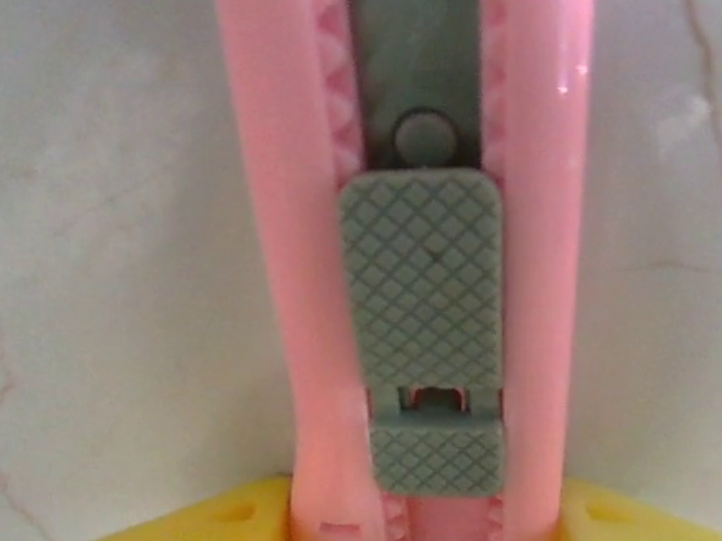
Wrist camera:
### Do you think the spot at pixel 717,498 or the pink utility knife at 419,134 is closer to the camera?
The pink utility knife at 419,134.

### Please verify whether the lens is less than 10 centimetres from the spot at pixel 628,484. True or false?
True.

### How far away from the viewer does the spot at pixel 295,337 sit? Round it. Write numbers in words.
Six centimetres.

